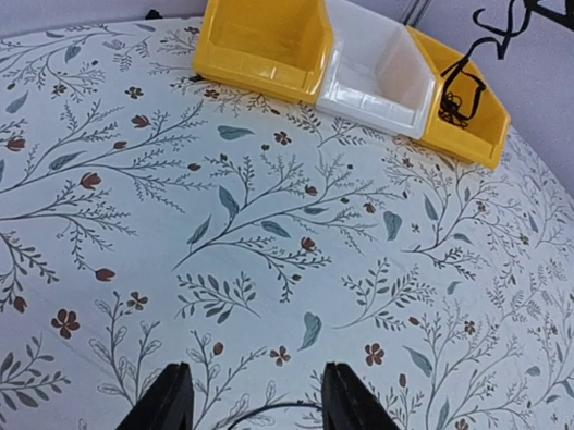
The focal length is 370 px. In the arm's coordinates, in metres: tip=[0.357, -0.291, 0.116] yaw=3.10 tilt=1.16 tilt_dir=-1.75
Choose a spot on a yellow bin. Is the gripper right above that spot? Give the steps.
Yellow bin: at (266, 36)
Going straight down, the gripper lands at: (196, 412)
Offset right in the picture ≈ 0.043 m
Offset up in the picture ≈ 0.418 m
Picture right, in the arm's axes = (cos(yaw), sin(yaw)) = (cos(3.10), sin(3.10)) = (-0.999, 0.042)
Picture up, in the arm's axes = (-sin(yaw), cos(yaw)) = (-0.042, -0.999)
Move = offset right × picture right + offset up × picture up = 0.043 × (-0.999, 0.042) + 0.418 × (-0.042, -0.999) = (-0.061, -0.416) m
New position = tip + move = (0.357, -0.291) + (-0.061, -0.416) = (0.296, -0.707) m
Length of the move = √((-0.061)² + (-0.416)²) = 0.420 m
Lined up (within 0.02 m)? 0.420 ≥ 0.02, so no
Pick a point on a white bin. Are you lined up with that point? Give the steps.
White bin: at (377, 80)
Going straight down, the gripper lands at: (196, 412)
Offset right in the picture ≈ 0.198 m
Offset up in the picture ≈ 0.392 m
Picture right, in the arm's axes = (cos(yaw), sin(yaw)) = (cos(3.10), sin(3.10)) = (-0.999, 0.042)
Picture up, in the arm's axes = (-sin(yaw), cos(yaw)) = (-0.042, -0.999)
Move = offset right × picture right + offset up × picture up = 0.198 × (-0.999, 0.042) + 0.392 × (-0.042, -0.999) = (-0.214, -0.383) m
New position = tip + move = (0.357, -0.291) + (-0.214, -0.383) = (0.143, -0.674) m
Length of the move = √((-0.214)² + (-0.383)²) = 0.439 m
Lined up (within 0.02 m)? 0.439 ≥ 0.02, so no
